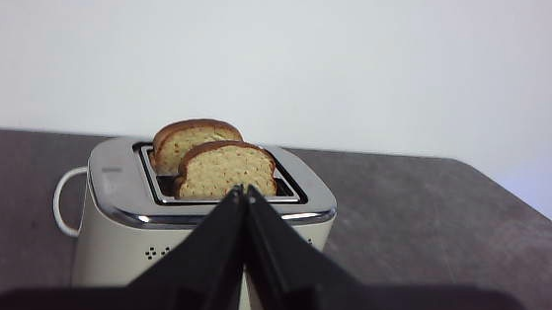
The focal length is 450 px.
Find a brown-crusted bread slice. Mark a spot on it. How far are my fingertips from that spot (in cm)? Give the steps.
Where the fingertips would meet: at (243, 200), depth ≈ 13.3 cm
Brown-crusted bread slice: at (217, 166), depth ≈ 43.1 cm
Forward = object depth - fingertip depth = 43.1 - 13.3 = 29.8 cm
Right of the fingertips ≈ -2.5 cm
Down from the fingertips ≈ 2.7 cm
Straight-line distance = √(forward² + right² + down²) = √(29.8² + (-2.5)² + 2.7²) = 30.0 cm
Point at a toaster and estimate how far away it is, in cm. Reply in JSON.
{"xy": [133, 220], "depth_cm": 37.4}
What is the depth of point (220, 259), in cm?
8.8
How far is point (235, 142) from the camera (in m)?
0.444
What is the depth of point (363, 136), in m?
1.101
